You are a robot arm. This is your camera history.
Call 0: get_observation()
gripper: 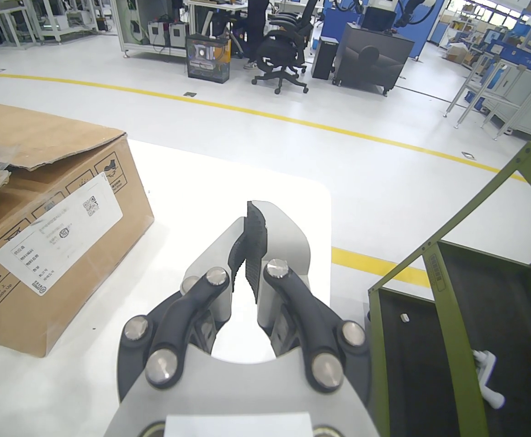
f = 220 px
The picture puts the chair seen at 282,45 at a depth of 236 centimeters.
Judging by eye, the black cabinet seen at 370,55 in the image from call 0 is 260 centimeters from the camera.
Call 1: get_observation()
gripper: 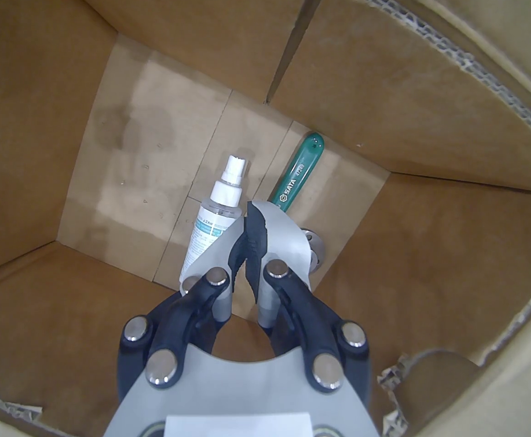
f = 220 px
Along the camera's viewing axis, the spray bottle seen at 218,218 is 20 centimeters out.
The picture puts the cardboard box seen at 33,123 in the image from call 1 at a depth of 14 centimeters.
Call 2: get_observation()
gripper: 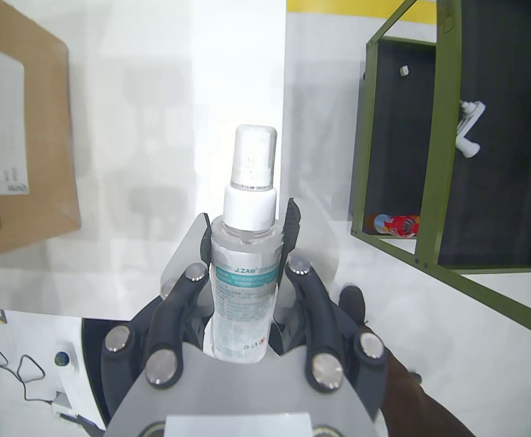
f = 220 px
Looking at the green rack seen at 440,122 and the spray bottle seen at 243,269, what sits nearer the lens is the spray bottle.
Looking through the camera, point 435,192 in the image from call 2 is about 47 centimeters away.
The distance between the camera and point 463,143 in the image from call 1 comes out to 11 centimeters.
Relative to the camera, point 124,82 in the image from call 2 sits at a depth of 25 centimeters.
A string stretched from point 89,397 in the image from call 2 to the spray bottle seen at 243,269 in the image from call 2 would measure 94 centimeters.
